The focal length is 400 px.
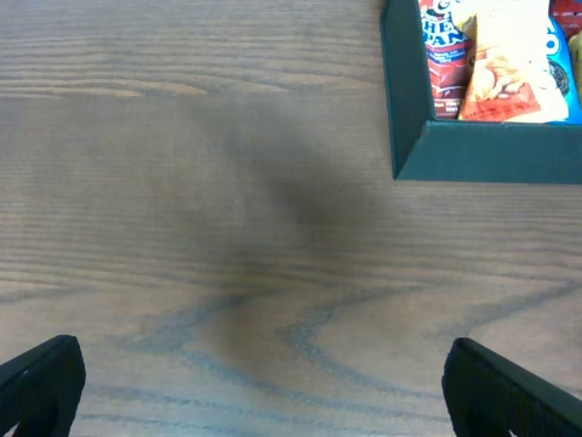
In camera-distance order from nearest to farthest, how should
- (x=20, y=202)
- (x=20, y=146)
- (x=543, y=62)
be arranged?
1. (x=543, y=62)
2. (x=20, y=202)
3. (x=20, y=146)

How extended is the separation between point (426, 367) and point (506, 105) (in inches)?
7.10

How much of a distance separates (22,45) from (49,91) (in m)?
0.073

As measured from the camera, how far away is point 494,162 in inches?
11.60

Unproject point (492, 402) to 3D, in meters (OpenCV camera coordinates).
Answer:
(0.039, 0.036, 0.079)

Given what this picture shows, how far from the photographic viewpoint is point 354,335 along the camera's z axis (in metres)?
0.277

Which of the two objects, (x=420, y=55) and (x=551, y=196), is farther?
(x=551, y=196)

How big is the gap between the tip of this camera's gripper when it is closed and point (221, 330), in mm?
191

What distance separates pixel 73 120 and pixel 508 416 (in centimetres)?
37.9

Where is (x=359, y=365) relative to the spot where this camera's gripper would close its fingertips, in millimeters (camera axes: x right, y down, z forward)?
(54, 66, 175)

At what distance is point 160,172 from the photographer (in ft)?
1.059

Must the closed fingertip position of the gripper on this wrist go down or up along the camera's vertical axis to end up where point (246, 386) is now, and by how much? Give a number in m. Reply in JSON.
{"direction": "down", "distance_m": 0.079}

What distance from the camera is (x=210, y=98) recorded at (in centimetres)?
35.3

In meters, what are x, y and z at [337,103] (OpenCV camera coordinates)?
(0.040, -0.102, 0.353)

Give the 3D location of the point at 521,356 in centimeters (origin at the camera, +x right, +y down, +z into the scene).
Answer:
(15.5, 9.3, 27.6)

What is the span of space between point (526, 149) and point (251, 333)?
226mm

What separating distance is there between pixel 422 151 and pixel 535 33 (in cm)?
10.9

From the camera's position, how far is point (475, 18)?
0.308m

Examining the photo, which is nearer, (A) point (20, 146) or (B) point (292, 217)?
(B) point (292, 217)

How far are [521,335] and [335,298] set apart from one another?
12.9 centimetres

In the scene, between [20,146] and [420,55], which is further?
[20,146]

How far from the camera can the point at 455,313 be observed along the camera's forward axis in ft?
0.936

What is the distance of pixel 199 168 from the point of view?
326 millimetres

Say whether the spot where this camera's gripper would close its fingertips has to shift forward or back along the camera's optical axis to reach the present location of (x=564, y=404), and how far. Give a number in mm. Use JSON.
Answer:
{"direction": "back", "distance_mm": 29}

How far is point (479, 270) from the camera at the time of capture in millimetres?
298

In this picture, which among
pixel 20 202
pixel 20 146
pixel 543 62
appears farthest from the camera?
pixel 20 146

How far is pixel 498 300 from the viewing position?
0.950ft
